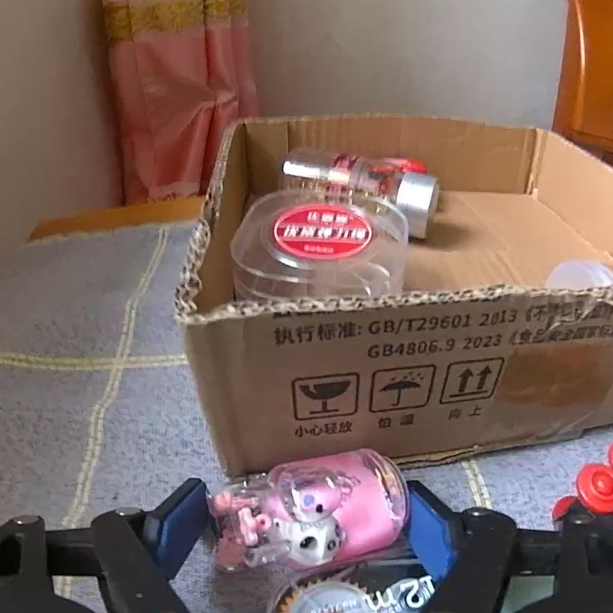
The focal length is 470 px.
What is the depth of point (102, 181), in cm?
66.6
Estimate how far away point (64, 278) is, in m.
0.28
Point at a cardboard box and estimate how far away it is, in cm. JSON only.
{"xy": [476, 359], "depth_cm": 14.1}
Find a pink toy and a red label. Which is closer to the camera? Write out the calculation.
Pink toy: pixel (336, 507), depth ≈ 13.1 cm
Red label: pixel (309, 232), depth ≈ 19.5 cm
Depths: 13.1 < 19.5
Closer to the camera: pink toy
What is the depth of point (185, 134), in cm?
66.2
